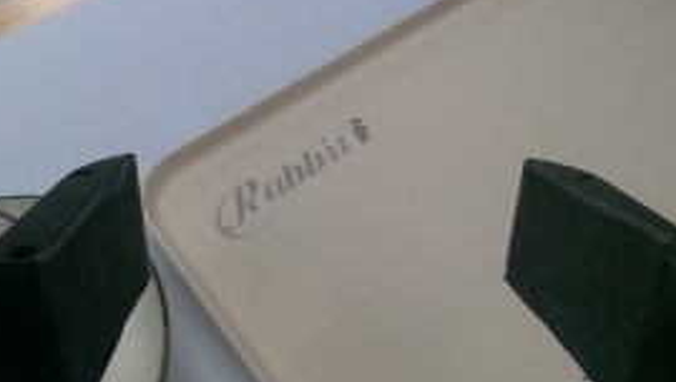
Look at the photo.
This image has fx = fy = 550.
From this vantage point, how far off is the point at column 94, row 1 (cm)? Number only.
42.5
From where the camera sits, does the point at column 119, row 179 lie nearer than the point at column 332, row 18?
yes
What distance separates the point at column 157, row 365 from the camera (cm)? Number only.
19.6
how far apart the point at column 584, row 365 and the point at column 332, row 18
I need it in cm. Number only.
33.1
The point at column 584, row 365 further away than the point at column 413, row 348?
no
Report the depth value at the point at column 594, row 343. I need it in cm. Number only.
8.8
